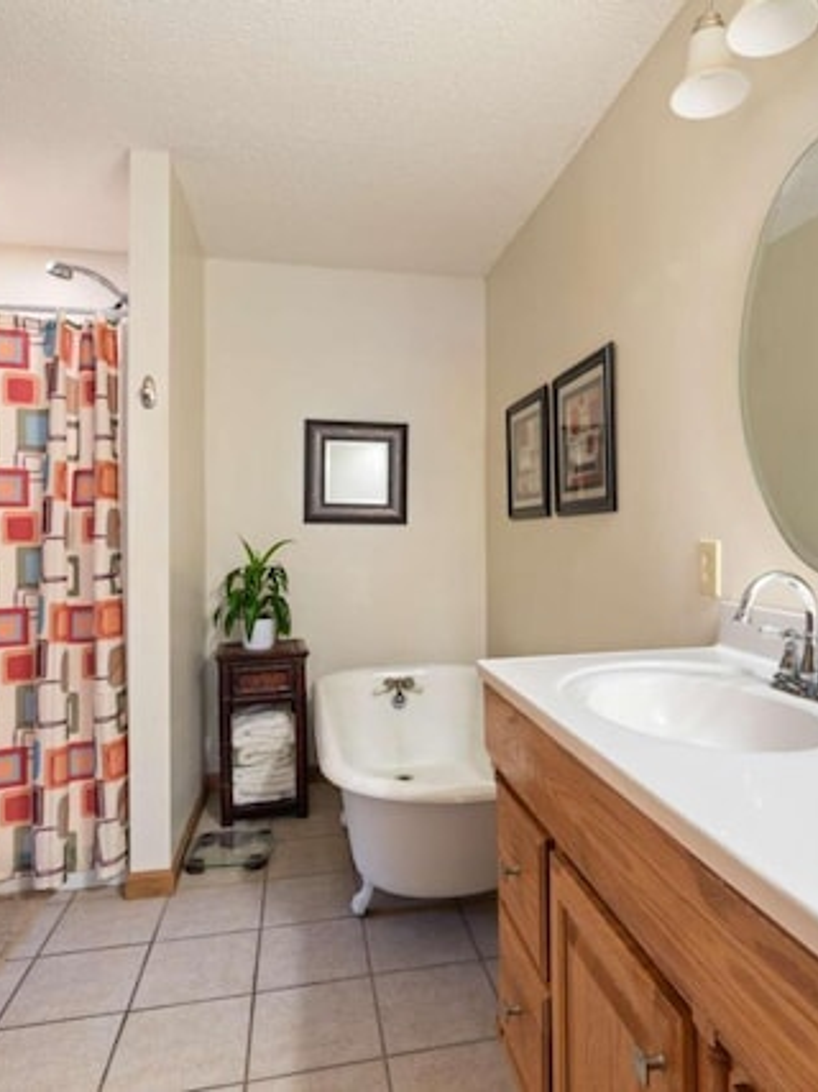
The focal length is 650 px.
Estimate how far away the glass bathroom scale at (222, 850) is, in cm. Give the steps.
Edges: (184, 855), (273, 851)
Physical span ≈ 32.8 cm
Span in pixels = sqrt((273 - 184)^2 + (855 - 851)^2) = 89 px
Distance from the camera = focal length * physical span / span in pixels = 650 * 32.8 / 89 = 239.6 cm
